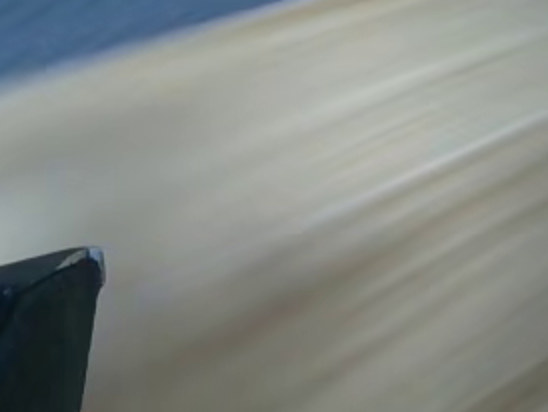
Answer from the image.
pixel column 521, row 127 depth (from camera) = 31.4 cm
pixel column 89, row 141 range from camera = 27.7 cm
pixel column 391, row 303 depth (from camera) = 26.1 cm
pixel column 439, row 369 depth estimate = 25.1 cm
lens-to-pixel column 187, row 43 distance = 31.0 cm
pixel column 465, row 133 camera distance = 30.8 cm
